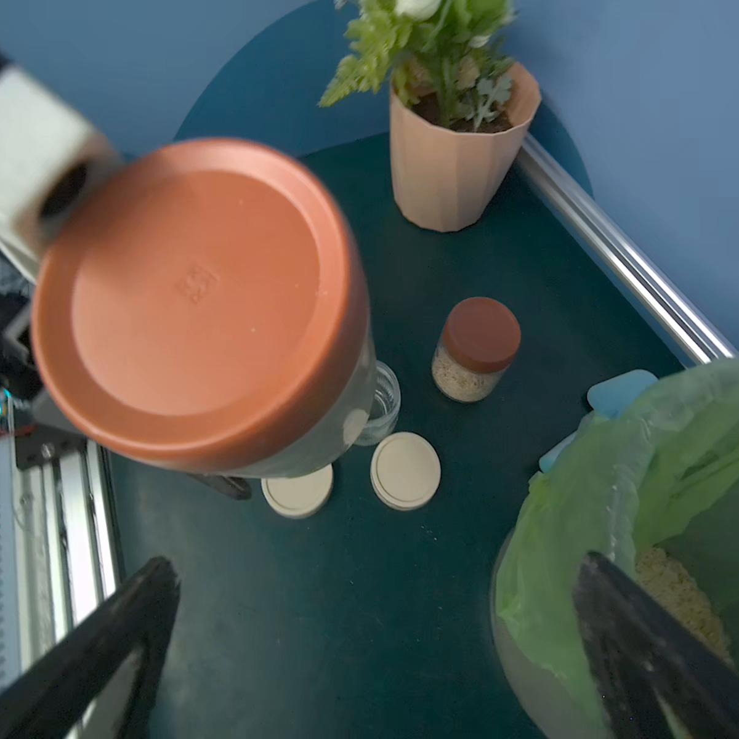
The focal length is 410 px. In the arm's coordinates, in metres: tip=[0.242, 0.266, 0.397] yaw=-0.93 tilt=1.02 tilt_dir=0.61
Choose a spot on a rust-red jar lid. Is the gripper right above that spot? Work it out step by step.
Rust-red jar lid: at (197, 300)
Going straight down, the gripper lands at: (345, 610)
Gap right in the picture: about -0.040 m
Gap up in the picture: about 0.048 m
Picture right, in the arm's axes = (cos(yaw), sin(yaw)) = (cos(-0.93), sin(-0.93)) = (0.598, -0.802)
Picture up, in the arm's axes = (-sin(yaw), cos(yaw)) = (0.802, 0.598)
Move = gap right * picture right + gap up * picture up = -0.040 * (0.598, -0.802) + 0.048 * (0.802, 0.598) = (0.015, 0.061) m
Target = tip + move = (0.242, 0.266) + (0.015, 0.061) = (0.257, 0.327) m
Length of the move = sqrt(0.015^2 + 0.061^2) = 0.063 m
Lined up (within 0.02 m)? 0.063 >= 0.02, so no
